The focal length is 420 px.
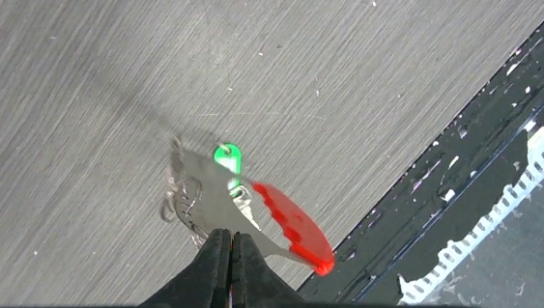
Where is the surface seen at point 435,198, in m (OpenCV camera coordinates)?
(0.154, 0.043, 0.406)

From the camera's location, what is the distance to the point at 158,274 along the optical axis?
351 millimetres

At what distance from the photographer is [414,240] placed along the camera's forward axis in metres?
0.41

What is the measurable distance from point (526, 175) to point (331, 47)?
0.798 feet

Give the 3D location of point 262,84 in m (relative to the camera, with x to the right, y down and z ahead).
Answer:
(-0.008, -0.053, 0.326)

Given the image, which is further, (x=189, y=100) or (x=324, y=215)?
(x=324, y=215)

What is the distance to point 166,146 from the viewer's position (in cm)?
31.9

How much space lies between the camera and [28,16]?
26.8 centimetres

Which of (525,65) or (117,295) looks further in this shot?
(525,65)

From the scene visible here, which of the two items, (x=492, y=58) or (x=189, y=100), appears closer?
(x=189, y=100)

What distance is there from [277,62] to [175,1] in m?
0.09

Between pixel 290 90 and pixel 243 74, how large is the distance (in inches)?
1.55

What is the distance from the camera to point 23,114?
0.932ft

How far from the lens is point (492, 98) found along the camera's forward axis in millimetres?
388

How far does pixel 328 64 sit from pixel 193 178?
13.8cm

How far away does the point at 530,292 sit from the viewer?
480mm

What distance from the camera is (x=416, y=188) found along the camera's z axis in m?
0.40
